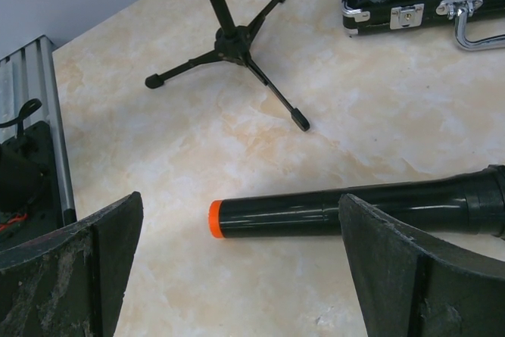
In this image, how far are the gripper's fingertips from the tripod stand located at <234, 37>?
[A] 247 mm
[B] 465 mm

[A] 247 mm

